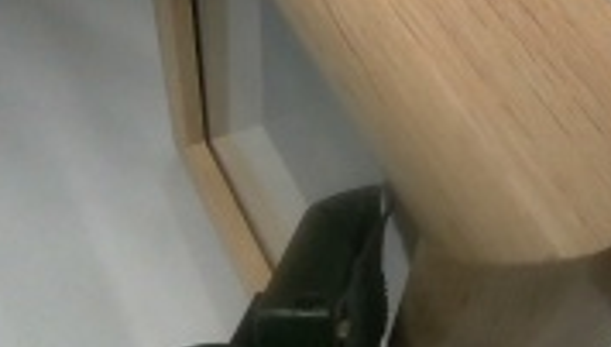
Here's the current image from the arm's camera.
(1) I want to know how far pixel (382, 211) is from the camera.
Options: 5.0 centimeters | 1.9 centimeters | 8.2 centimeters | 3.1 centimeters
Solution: 8.2 centimeters
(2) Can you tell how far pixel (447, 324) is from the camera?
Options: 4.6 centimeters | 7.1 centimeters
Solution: 7.1 centimeters
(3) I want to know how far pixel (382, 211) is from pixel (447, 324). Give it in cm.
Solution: 1.6 centimeters
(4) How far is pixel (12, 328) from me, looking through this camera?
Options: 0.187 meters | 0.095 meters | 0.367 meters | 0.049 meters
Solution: 0.187 meters
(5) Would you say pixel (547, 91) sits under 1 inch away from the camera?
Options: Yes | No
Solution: No
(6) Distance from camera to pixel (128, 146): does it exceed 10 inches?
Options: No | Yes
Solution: No
